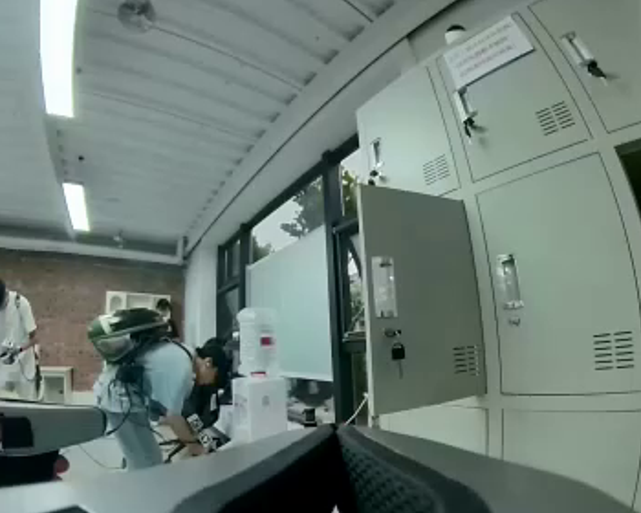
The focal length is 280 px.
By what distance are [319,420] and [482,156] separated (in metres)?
1.96

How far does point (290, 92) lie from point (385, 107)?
163.0 cm

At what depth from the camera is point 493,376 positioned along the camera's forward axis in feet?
1.54

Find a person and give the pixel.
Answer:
(149, 387)

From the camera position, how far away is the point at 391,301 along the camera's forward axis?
1.536 ft

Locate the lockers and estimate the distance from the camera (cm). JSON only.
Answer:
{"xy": [557, 273], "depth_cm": 41.3}

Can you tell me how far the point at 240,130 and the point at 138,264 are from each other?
3.40 m

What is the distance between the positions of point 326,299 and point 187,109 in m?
2.04

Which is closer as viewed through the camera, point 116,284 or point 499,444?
point 499,444

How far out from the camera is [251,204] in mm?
3376

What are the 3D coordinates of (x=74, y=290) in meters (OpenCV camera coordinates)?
(-4.126, 0.456, 3.760)

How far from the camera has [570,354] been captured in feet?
1.20

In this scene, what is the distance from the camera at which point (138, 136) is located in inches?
93.61

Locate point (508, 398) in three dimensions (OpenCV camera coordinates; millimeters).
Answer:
(369, 271, 434)

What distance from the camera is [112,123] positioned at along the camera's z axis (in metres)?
2.14

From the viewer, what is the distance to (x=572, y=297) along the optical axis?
0.39m

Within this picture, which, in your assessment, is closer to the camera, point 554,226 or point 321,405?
point 554,226

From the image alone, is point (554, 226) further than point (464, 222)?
No

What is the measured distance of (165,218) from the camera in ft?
13.21
